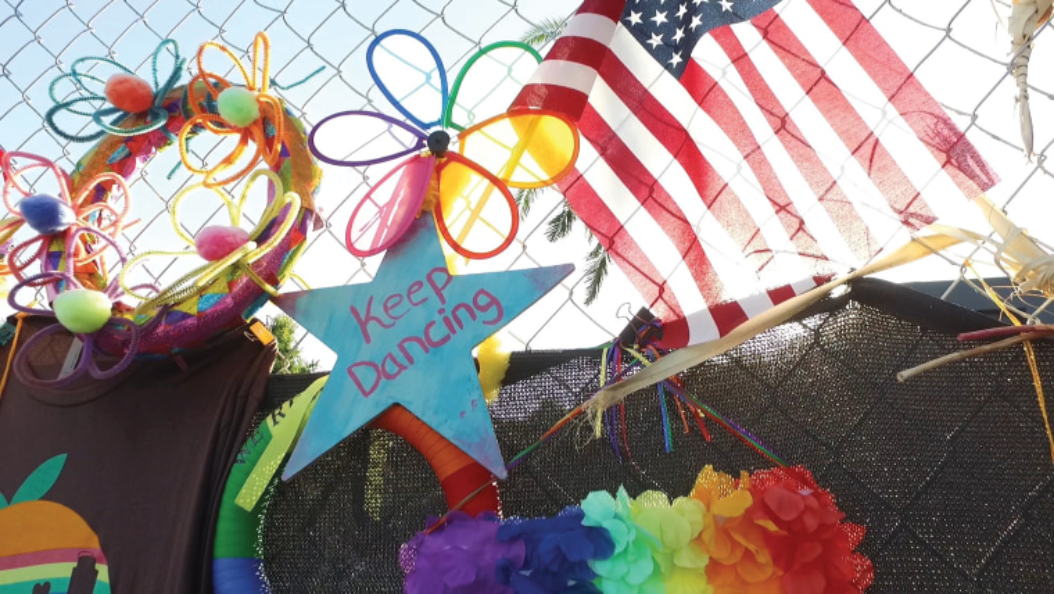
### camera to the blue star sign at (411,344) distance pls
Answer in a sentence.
That's 1.25 metres.

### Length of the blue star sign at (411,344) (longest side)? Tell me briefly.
About 0.34 metres.

